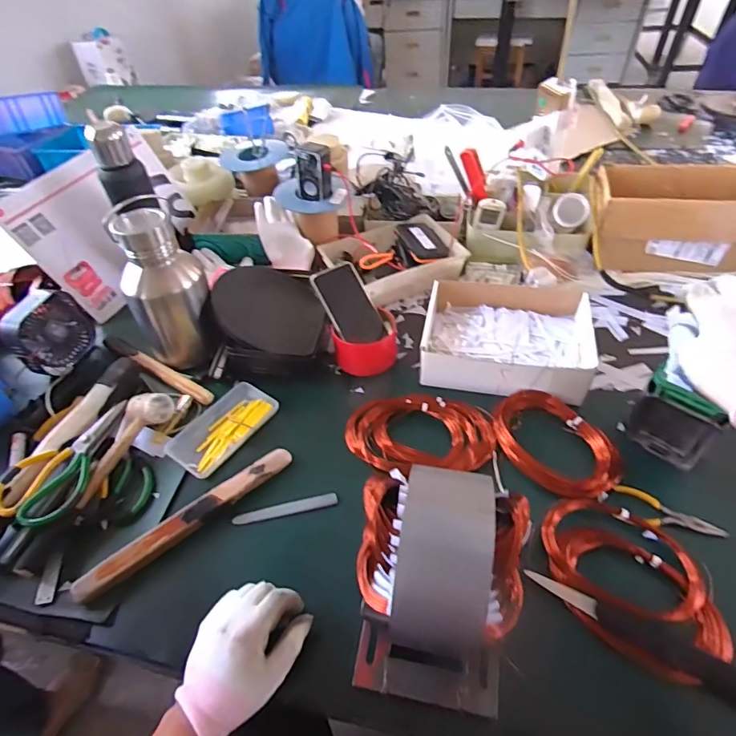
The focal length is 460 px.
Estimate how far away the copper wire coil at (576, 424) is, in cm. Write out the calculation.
Edges: (498, 404), (612, 489)
Physical span ≈ 19.2 cm
Apparent span = sqrt((612 - 498)^2 + (489 - 404)^2) = 142 px
Distance = focal length * physical span / apparent span = 460 * 19.2 / 142 = 62.2 cm
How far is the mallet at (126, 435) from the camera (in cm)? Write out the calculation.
Edges: (175, 405), (76, 507)
Physical span ≈ 19.4 cm
Apparent span = sqrt((175 - 76)^2 + (507 - 405)^2) = 142 px
Distance = focal length * physical span / apparent span = 460 * 19.4 / 142 = 62.8 cm
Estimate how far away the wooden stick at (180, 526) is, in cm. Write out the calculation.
Edges: (71, 599), (288, 450)
Physical span ≈ 32.6 cm
Apparent span = sqrt((288 - 71)^2 + (599 - 450)^2) = 263 px
Distance = focal length * physical span / apparent span = 460 * 32.6 / 263 = 57.0 cm
